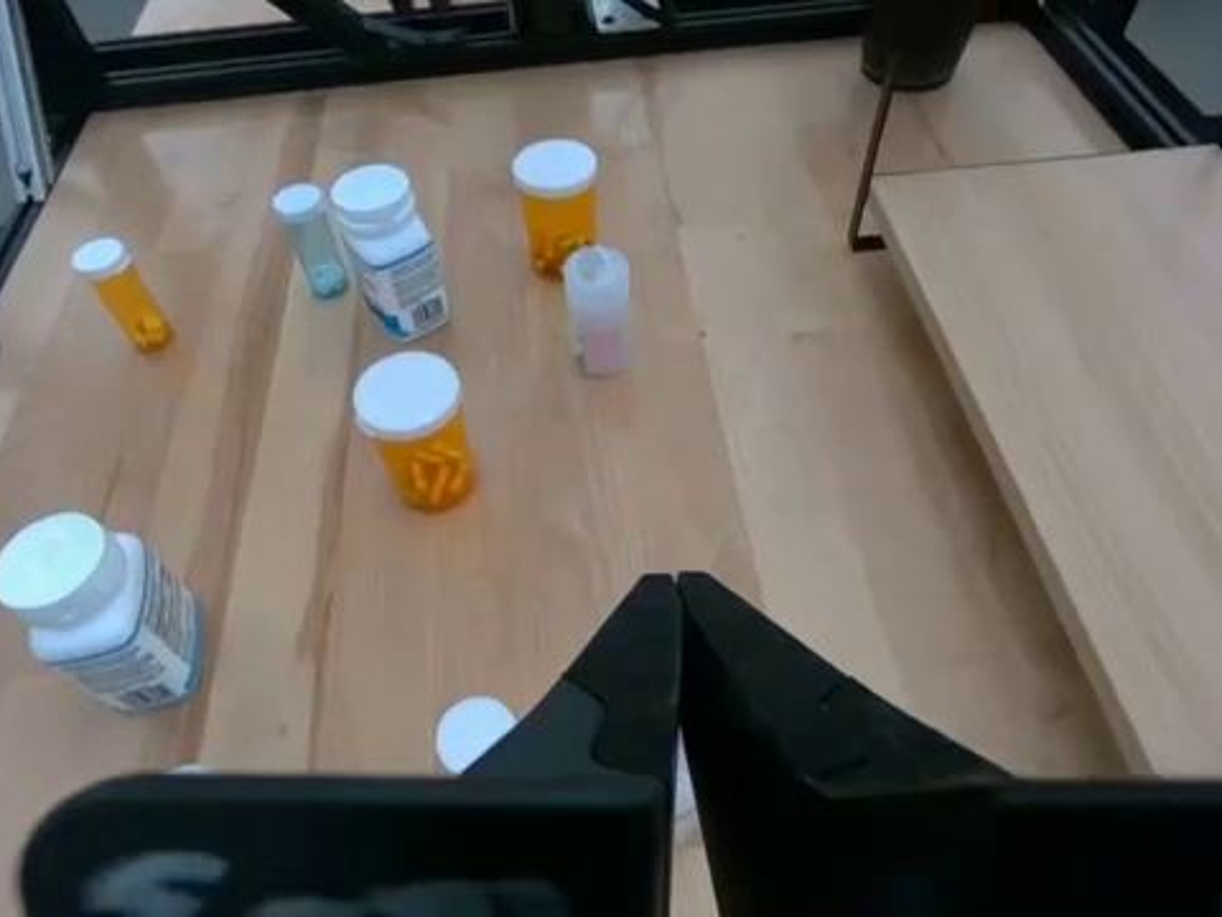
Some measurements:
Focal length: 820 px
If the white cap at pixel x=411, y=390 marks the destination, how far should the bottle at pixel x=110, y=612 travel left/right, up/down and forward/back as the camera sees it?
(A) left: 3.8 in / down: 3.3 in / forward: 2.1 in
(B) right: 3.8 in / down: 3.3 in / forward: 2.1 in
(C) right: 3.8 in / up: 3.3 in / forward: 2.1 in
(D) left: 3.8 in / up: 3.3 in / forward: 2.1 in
(C)
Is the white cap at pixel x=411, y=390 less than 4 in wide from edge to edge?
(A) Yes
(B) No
(A)
